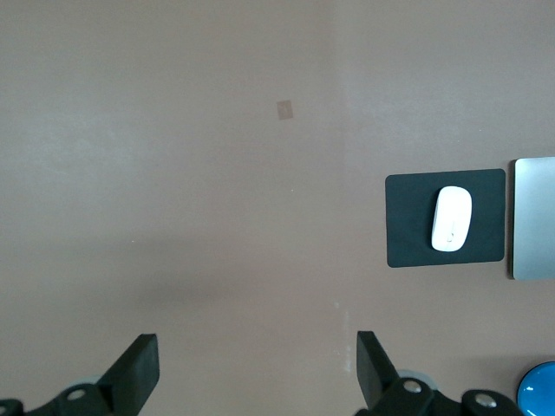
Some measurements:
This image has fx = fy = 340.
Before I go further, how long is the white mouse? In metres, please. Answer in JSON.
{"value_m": 0.112}
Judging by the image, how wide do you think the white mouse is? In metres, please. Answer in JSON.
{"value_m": 0.062}
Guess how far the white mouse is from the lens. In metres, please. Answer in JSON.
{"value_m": 0.561}
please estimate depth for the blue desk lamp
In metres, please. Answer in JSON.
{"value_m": 0.606}
